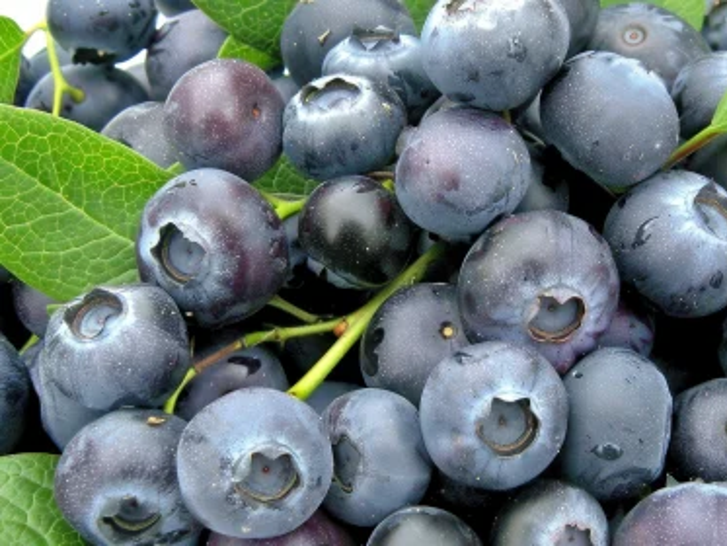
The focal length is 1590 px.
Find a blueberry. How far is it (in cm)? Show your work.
Location: (540, 285)
Endpoints: (459, 277), (616, 293)
Span in pixels = √((616 − 459)² + (293 − 277)²) = 158 px
Physical span ≈ 1.6 cm
Depth = focal length × physical span / span in pixels = 1590 × 1.6 / 158 = 16.1 cm
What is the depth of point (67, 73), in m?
0.225
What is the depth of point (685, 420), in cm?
16.4
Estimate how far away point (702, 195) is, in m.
0.170
